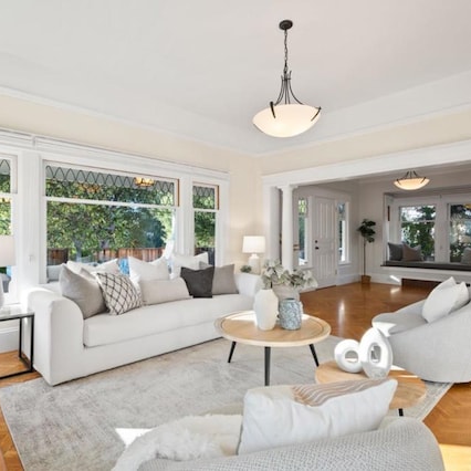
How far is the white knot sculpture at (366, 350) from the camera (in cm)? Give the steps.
Edge pixels: (333, 353), (392, 353)
Physical span ≈ 33.3 cm
Span in pixels = 392 - 333 = 59 px
Focal length ≈ 330 px
Distance from the camera = focal length × physical span / span in pixels = 330 × 33.3 / 59 = 186.3 cm
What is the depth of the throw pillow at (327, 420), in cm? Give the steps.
Edge pixels: (241, 422), (393, 395)
Physical span ≈ 37.3 cm
Span in pixels = √((393 - 241)² + (422 - 395)²) = 154 px
Distance from the camera = focal length × physical span / span in pixels = 330 × 37.3 / 154 = 79.9 cm
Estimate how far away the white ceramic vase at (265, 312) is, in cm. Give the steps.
Edge pixels: (265, 288), (265, 330)
Physical span ≈ 33.5 cm
Span in pixels = 330 - 288 = 42 px
Distance from the camera = focal length × physical span / span in pixels = 330 × 33.5 / 42 = 263.2 cm
